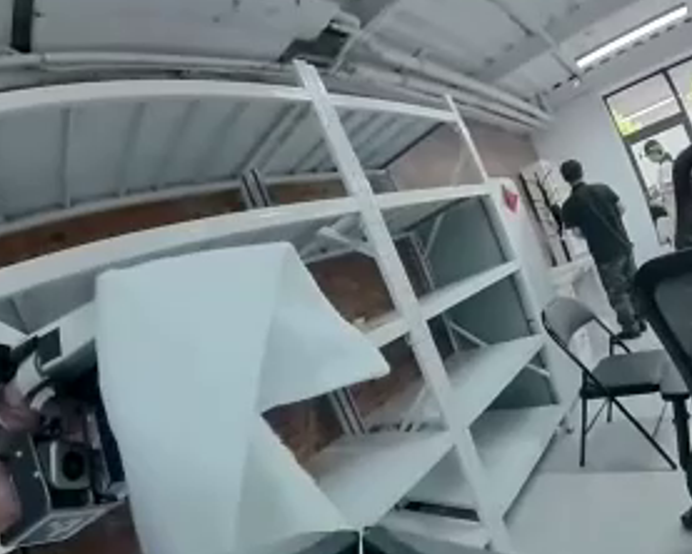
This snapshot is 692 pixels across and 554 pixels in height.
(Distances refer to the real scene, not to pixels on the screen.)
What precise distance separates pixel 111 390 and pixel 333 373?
4.64 inches

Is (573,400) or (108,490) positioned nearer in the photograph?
(108,490)

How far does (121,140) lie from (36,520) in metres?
1.150

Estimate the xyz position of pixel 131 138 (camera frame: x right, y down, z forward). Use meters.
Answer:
(-0.639, -0.431, 1.052)

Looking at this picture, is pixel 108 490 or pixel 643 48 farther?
pixel 643 48

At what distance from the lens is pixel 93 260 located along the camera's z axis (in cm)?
68.1

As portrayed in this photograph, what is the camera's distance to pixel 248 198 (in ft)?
5.472

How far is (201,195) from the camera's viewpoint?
5.178 ft

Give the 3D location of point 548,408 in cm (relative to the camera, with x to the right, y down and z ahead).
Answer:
(111.3, 69.3, 181.7)

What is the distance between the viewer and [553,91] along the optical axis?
4.622 metres

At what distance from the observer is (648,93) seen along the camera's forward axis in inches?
153.82

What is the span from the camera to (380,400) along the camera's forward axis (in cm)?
183.3

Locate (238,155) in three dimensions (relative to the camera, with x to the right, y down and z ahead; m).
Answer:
(-0.425, -0.488, 1.484)

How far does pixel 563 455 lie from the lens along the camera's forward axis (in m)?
1.586

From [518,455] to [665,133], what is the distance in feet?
15.915

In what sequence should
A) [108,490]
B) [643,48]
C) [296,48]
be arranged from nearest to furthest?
1. [108,490]
2. [296,48]
3. [643,48]

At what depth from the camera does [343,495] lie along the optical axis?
101.8 centimetres

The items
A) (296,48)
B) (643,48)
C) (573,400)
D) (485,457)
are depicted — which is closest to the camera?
(485,457)

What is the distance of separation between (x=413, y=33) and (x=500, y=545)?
3.241 meters

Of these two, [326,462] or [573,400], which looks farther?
[573,400]

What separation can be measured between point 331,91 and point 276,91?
1339 millimetres

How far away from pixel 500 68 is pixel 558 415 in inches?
129.17

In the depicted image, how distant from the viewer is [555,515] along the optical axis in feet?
3.933
